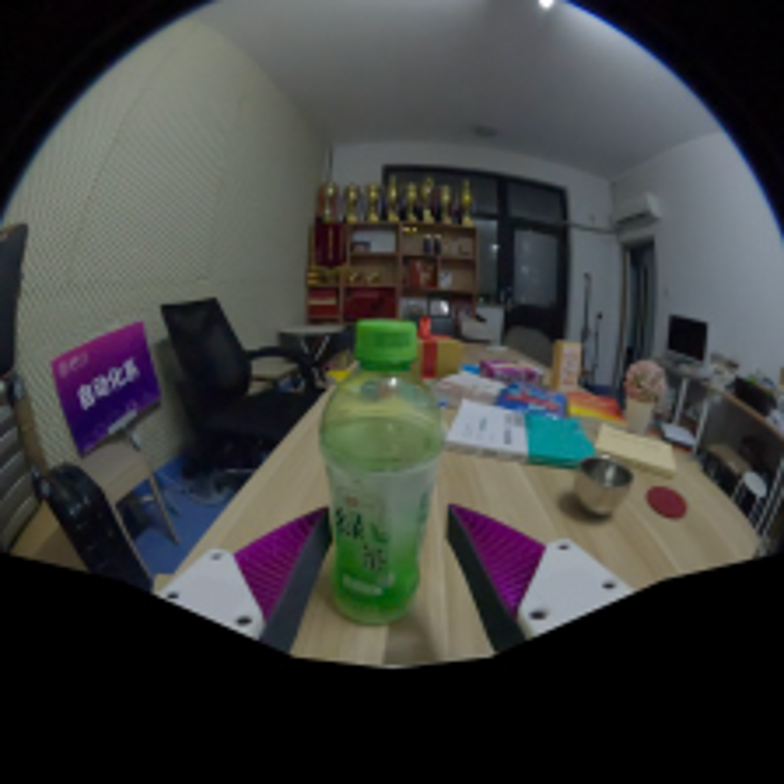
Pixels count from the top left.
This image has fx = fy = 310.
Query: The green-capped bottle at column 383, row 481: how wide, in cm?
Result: 5.5 centimeters
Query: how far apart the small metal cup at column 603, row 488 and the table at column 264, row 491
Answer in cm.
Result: 39.9 centimeters
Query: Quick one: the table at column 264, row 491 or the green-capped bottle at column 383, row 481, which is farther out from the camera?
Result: the table
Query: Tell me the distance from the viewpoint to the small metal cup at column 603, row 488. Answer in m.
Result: 0.266 meters
